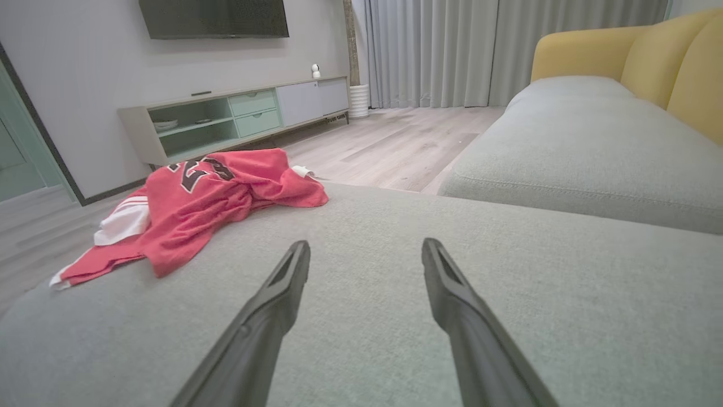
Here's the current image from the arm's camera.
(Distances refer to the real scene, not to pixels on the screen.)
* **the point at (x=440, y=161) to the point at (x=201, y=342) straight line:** 170 cm.
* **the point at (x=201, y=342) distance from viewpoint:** 23 cm.
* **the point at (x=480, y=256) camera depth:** 27 cm.
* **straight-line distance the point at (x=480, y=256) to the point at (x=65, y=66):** 241 cm.
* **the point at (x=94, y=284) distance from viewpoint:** 32 cm.
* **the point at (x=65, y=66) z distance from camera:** 151 cm.
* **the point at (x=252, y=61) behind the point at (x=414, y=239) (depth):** 218 cm.
